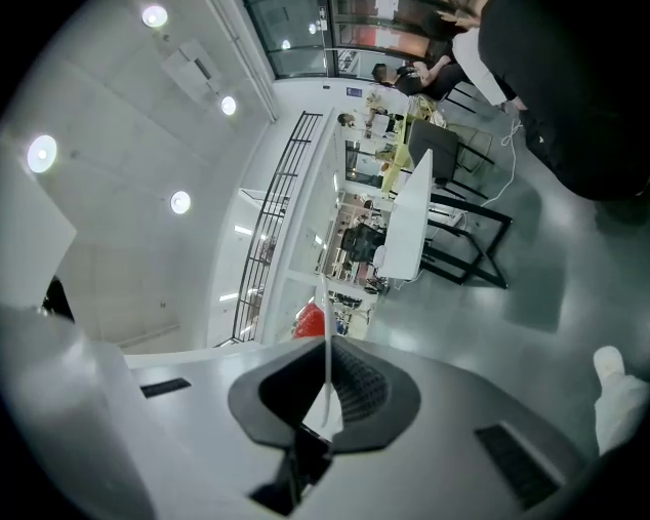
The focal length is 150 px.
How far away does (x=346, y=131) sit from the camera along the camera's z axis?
193.49 inches

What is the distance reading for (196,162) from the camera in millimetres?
3214

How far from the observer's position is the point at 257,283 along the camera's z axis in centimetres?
438.6

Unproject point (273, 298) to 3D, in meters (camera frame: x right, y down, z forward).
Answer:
(-1.379, 1.036, 3.947)

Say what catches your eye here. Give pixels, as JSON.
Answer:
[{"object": "plate", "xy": [327, 388]}, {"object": "strawberry", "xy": [309, 323]}]

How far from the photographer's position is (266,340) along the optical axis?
3.947 metres

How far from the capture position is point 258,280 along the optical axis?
172.04 inches

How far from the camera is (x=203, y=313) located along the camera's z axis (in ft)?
14.460

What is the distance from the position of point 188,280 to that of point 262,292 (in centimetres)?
250.1

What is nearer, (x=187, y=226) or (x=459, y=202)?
(x=459, y=202)

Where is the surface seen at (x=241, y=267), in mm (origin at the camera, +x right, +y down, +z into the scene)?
(-4004, 340, 6918)

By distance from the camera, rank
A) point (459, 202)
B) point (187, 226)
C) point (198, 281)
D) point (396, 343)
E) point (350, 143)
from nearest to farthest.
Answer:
point (459, 202) → point (396, 343) → point (187, 226) → point (198, 281) → point (350, 143)

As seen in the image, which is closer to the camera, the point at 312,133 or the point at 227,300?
the point at 312,133

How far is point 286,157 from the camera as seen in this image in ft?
14.248

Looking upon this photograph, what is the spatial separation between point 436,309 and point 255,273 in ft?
14.286

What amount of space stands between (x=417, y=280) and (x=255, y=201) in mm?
6414

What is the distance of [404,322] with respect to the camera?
1950 mm

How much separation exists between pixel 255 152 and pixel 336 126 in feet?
9.520
